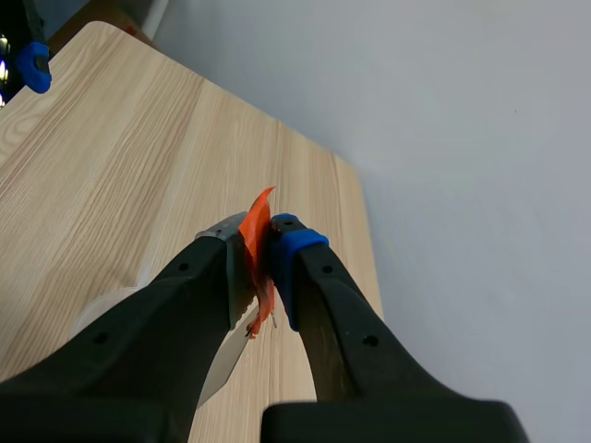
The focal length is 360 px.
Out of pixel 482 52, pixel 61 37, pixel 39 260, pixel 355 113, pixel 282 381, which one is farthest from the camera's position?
pixel 61 37

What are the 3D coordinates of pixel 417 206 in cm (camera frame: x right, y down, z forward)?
(26.4, -2.9, 81.8)

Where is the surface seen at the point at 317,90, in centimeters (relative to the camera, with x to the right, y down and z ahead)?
(3.7, -29.3, 82.4)

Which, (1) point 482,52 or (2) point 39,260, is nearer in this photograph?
(2) point 39,260

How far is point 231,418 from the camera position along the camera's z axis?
37.5 centimetres

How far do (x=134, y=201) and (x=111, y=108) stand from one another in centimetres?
16.4

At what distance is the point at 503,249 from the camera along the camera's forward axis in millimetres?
762

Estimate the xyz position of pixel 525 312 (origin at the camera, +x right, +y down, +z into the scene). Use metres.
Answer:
(0.496, 0.206, 0.788)

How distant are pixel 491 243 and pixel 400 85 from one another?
1.266ft

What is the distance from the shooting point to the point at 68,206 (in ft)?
1.311

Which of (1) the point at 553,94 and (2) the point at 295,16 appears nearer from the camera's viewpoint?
(1) the point at 553,94

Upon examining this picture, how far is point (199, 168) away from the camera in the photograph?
1.817 ft

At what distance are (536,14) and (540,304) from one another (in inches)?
22.22

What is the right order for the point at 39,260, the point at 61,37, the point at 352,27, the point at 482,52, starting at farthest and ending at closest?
the point at 61,37
the point at 352,27
the point at 482,52
the point at 39,260

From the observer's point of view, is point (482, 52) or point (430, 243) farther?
point (430, 243)

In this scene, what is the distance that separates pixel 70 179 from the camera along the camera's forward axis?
41.8 centimetres

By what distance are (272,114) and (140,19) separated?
44.8 cm

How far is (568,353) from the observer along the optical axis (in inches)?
30.61

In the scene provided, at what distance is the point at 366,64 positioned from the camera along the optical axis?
2.454ft

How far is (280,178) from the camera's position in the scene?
0.663 meters

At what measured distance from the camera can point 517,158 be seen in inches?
26.93

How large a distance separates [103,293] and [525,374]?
92.2 cm

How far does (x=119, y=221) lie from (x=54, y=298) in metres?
0.115
